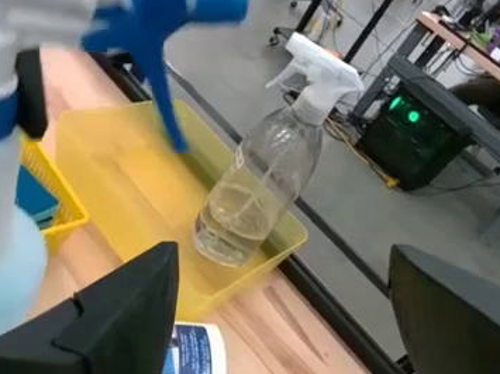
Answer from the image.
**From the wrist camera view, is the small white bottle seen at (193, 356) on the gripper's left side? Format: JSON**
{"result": true}

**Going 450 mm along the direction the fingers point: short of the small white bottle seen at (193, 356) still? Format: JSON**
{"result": false}

